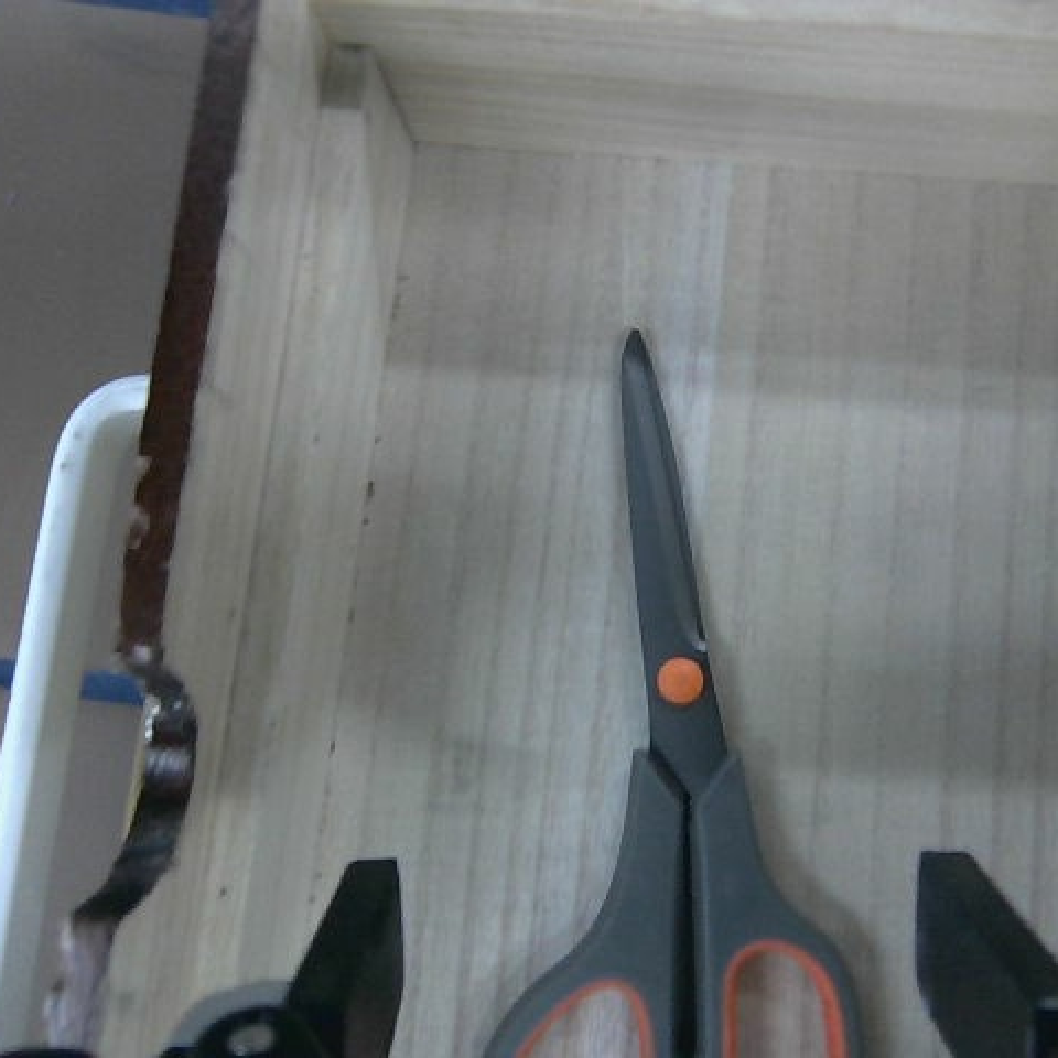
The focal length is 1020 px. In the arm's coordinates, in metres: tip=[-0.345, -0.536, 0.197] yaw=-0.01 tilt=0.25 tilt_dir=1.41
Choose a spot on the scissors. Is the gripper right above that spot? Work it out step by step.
Scissors: pixel (693, 904)
Where the gripper would land: (614, 826)
Offset right in the image ≈ 0.017 m
Offset up in the image ≈ -0.017 m
Image right, in the arm's axes = (cos(yaw), sin(yaw)) = (cos(-0.01), sin(-0.01)) = (1.000, -0.010)
Image up, in the arm's axes = (-sin(yaw), cos(yaw)) = (0.010, 1.000)
Move = offset right × image right + offset up × image up = 0.017 × (1.000, -0.010) + (-0.017) × (0.010, 1.000) = (0.017, -0.017) m
New position = tip + move = (-0.345, -0.536) + (0.017, -0.017) = (-0.328, -0.553) m
Distance to move = √(0.017² + (-0.017)²) = 0.024 m
Lined up (within 0.02 m)? 0.024 ≥ 0.02, so no
